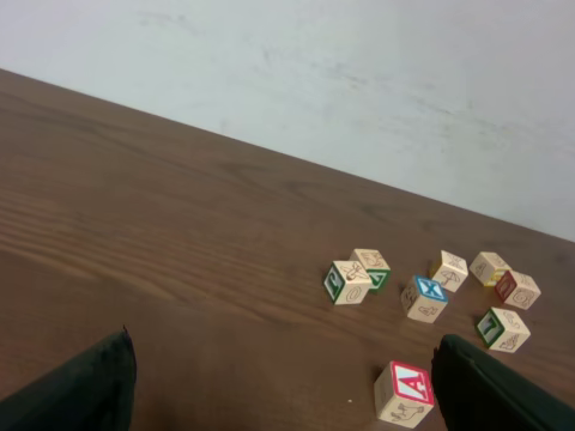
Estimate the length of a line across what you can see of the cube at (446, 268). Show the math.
Actual span ≈ 3.4 cm
Edges: (437, 263), (464, 279)
Span in pixels = √((464 − 437)² + (279 − 263)²) = 31 px
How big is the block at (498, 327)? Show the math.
Actual span ≈ 4.0 cm
Edges: (486, 315), (517, 346)
Span in pixels = √((517 − 486)² + (346 − 315)²) = 44 px
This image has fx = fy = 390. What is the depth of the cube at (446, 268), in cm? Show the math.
Distance = focal length × actual span / span in pixels = 390 × 3.4 / 31 = 42.8 cm
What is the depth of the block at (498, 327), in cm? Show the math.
Distance = focal length × actual span / span in pixels = 390 × 4.0 / 44 = 35.5 cm
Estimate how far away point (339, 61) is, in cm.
54.0
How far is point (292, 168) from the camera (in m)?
0.578
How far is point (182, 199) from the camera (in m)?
0.426
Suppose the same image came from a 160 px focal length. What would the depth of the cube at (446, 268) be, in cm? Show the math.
Distance = focal length × actual span / span in pixels = 160 × 3.4 / 31 = 17.5 cm
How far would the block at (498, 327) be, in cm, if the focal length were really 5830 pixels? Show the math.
Distance = focal length × actual span / span in pixels = 5830 × 4.0 / 44 = 530.0 cm
